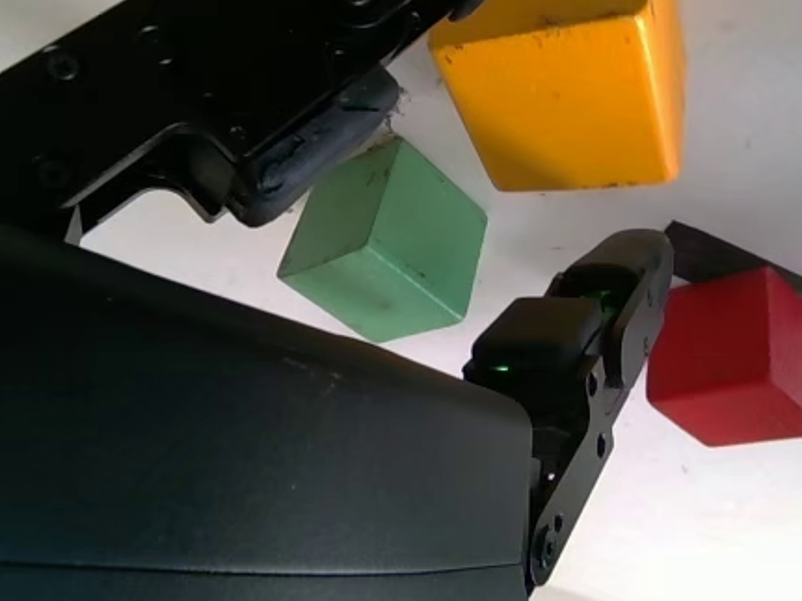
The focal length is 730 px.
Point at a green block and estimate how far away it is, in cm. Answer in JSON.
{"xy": [384, 252], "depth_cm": 23.0}
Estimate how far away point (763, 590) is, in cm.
58.9
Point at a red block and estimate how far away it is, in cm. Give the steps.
Position in the image: (739, 361)
Edges: (726, 278), (744, 441)
Size in the image = sqrt((744 - 726)^2 + (441 - 278)^2) = 164 px
Real size ≈ 6.0 cm
Depth = focal length * real size / size in the image = 730 * 6.0 / 164 = 26.7 cm
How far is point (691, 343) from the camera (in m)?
0.27
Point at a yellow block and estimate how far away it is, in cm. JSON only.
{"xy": [564, 73], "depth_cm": 15.3}
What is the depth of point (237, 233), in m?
0.31
